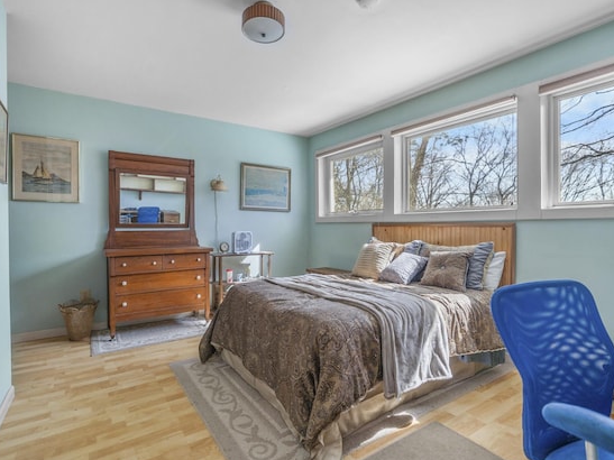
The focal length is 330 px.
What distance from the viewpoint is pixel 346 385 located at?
160 cm

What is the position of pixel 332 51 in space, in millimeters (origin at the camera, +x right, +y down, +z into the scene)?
(201, -1437, 2639)

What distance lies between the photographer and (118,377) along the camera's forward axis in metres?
2.39

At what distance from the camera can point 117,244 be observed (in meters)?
3.61

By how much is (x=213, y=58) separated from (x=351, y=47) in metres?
1.14

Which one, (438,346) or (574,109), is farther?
(574,109)

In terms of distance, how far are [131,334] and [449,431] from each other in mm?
3012

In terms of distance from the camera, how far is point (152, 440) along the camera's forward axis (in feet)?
5.53

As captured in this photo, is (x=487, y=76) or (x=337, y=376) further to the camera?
(x=487, y=76)

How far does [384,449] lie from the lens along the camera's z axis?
167 centimetres

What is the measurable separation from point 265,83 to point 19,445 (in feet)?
10.4

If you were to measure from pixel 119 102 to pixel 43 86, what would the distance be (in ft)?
2.24

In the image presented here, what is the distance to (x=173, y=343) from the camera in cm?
313

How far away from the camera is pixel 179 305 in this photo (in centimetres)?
349

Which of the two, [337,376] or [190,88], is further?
[190,88]

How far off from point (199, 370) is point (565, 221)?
9.81 ft

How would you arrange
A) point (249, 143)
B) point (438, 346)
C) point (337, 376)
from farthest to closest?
point (249, 143) → point (438, 346) → point (337, 376)

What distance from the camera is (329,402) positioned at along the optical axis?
155cm

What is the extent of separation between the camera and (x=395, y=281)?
2.96 m

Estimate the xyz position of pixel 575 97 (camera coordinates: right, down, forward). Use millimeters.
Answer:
(2023, -1007, 2560)

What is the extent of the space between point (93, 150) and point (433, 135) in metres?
3.71

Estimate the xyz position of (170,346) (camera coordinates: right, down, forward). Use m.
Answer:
(-1.30, 1.10, 3.07)

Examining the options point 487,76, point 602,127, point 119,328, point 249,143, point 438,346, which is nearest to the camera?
point 438,346
